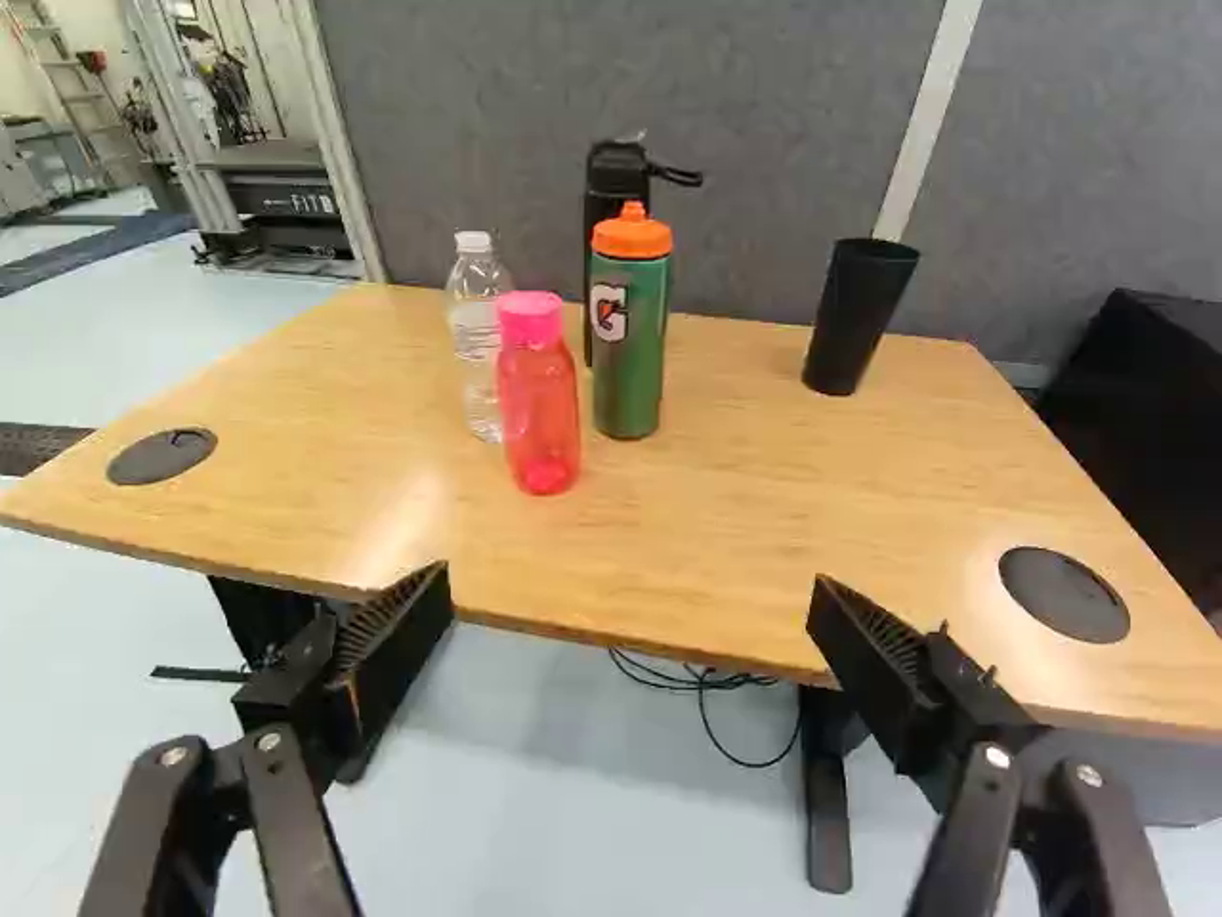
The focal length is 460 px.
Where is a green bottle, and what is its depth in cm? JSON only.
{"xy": [631, 247], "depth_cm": 37.0}
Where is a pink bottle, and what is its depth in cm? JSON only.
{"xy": [537, 381], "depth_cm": 35.0}
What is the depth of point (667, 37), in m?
0.573
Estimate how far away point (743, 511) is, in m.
0.416
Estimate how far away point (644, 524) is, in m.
0.400
